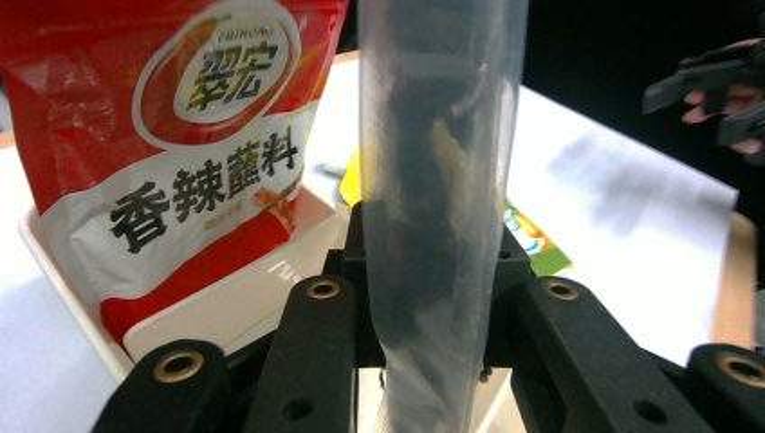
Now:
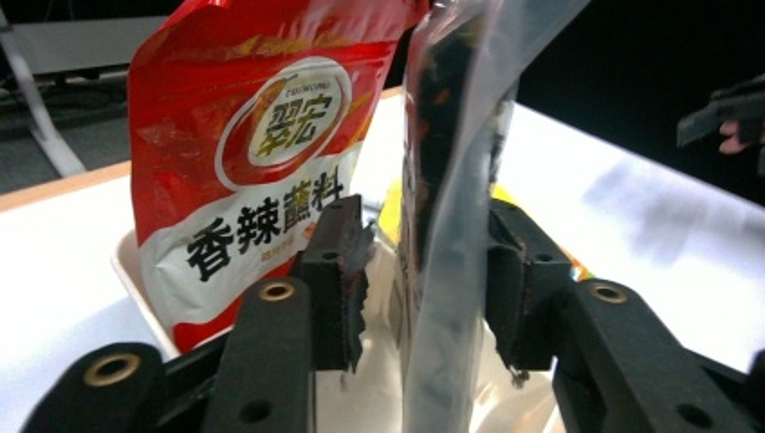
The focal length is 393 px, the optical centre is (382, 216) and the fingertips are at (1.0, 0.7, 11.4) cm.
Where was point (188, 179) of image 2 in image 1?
[99, 134]
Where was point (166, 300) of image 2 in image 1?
[89, 274]
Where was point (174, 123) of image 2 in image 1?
[66, 64]
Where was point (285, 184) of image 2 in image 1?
[229, 145]
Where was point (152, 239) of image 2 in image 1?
[59, 204]
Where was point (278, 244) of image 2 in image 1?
[223, 211]
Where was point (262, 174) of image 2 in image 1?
[198, 132]
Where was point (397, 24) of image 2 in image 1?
out of view
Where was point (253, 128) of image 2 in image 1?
[178, 76]
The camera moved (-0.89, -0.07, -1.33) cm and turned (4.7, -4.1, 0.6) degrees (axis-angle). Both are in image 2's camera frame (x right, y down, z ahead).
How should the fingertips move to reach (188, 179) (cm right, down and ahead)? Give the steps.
Match in image 1: (99, 134)
Lens distortion: small
Without the rotation = (99, 134) rotated by (-4.7, 4.1, -0.6) degrees = (142, 173)
Parallax in x = 142 - 188 = -46 px
Pixels from centre = 142 - 382 = -240 px
Depth = (focal length * move right - pixels from centre * move ahead) / parallax = (393 * (-0.89) - (-240) * (-1.33)) / (-46) = (-349.77 - 319.2) / (-46) = -668.97 / (-46) = 14.5 cm
Right of the camera = (x - centre x) * depth / focal length = (188 - 382) * 14.5 / 393 = -7.2 cm
Down from the camera = (y - centre y) * depth / focal length = (179 - 216) * 14.5 / 393 = -1.4 cm
Offset = (right, down, depth) - fingertips = (-7.2, -1.4, 14.5) - (1.0, 0.7, 11.4) = (-8.2, -2.1, 3.1) cm
Between the fingers? no
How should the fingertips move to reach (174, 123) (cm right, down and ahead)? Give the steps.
Match in image 1: (66, 64)
Lens distortion: small
Without the rotation = (66, 64) rotated by (-4.7, 4.1, -0.6) degrees = (116, 110)
Parallax in x = 116 - 174 = -58 px
Pixels from centre = 116 - 382 = -266 px
Depth = (focal length * move right - pixels from centre * move ahead) / parallax = (393 * (-0.89) - (-266) * (-1.33)) / (-58) = (-349.77 - 353.78) / (-58) = -703.55 / (-58) = 12.1 cm
Right of the camera = (x - centre x) * depth / focal length = (174 - 382) * 12.1 / 393 = -6.4 cm
Down from the camera = (y - centre y) * depth / focal length = (123 - 216) * 12.1 / 393 = -2.9 cm
Offset = (right, down, depth) - fingertips = (-6.4, -2.9, 12.1) - (1.0, 0.7, 11.4) = (-7.4, -3.6, 0.7) cm
Between the fingers? no
